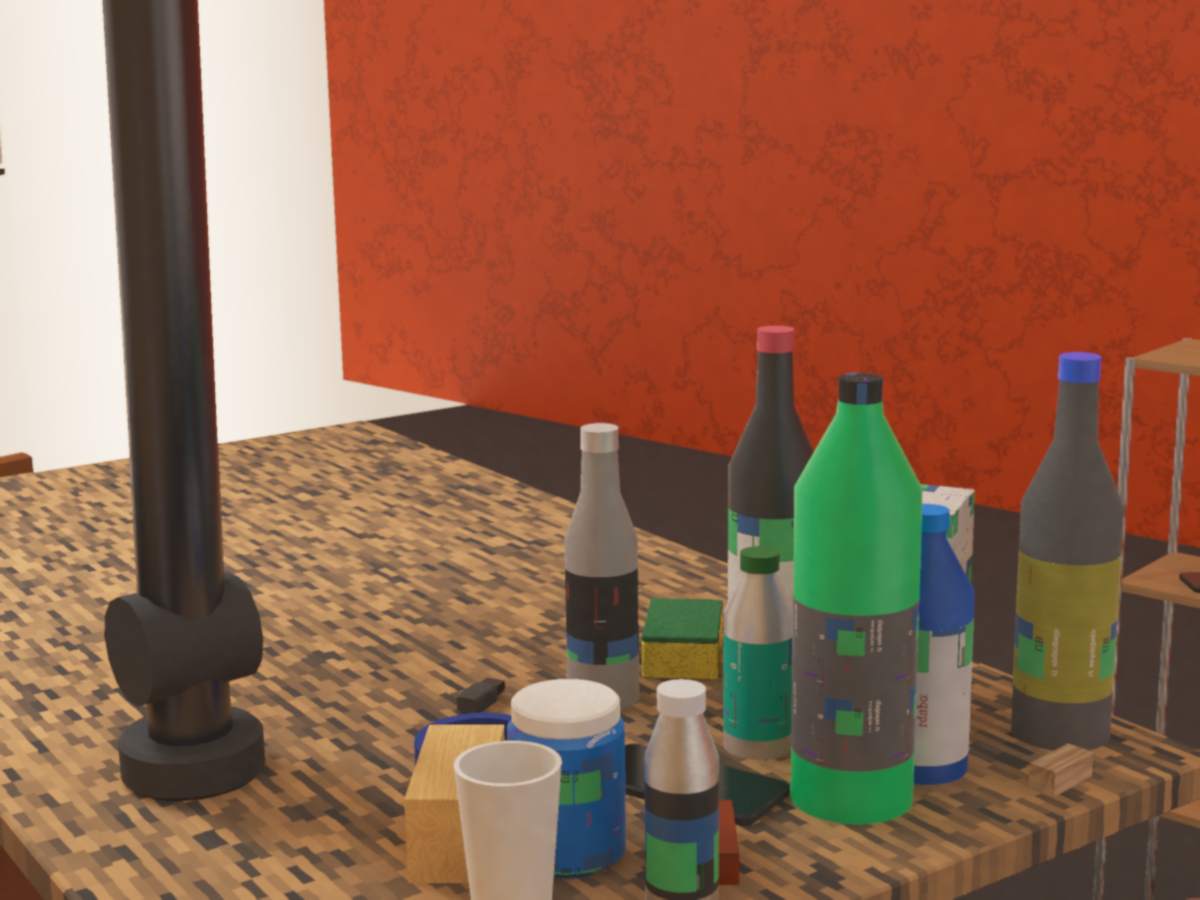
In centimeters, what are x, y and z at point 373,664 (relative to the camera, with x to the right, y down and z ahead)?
(-19.9, 18.9, 154.7)

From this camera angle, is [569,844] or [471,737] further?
[471,737]

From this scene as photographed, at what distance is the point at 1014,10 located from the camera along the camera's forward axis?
465.5 cm

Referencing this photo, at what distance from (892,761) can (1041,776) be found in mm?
127

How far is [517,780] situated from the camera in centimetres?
109.9

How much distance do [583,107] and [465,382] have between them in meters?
1.162

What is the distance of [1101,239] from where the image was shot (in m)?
4.616

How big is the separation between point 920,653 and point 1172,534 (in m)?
1.366

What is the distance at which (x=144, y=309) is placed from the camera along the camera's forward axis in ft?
3.953

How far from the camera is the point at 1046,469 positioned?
4.335ft

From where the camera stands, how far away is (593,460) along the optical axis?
140.2 cm

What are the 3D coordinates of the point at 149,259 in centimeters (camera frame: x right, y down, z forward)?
(-30.6, -12.9, 119.4)

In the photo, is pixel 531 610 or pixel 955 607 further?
pixel 531 610

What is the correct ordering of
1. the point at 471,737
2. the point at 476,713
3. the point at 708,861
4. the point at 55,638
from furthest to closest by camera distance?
the point at 55,638 → the point at 476,713 → the point at 471,737 → the point at 708,861

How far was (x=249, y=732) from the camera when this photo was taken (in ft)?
4.322

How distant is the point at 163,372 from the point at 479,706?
39.6 centimetres

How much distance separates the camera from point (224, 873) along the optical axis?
1176mm

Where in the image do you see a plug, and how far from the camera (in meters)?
[480, 695], 1.433 meters
